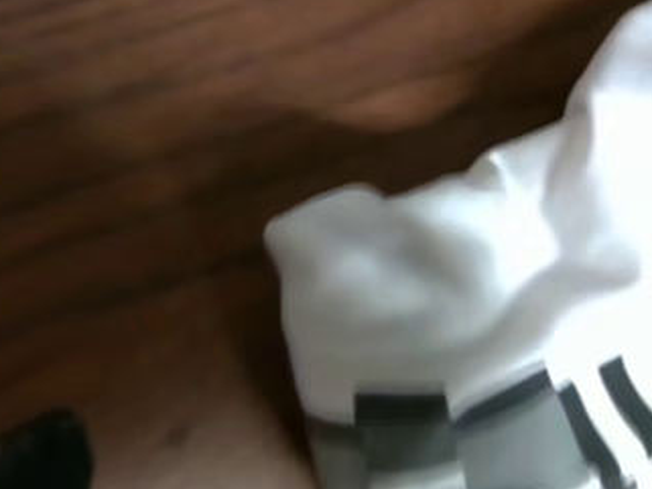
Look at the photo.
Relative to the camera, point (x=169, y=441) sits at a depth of 155 mm.
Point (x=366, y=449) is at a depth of 147 mm.
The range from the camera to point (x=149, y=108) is 167 mm.
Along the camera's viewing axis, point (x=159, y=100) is 168 mm out.
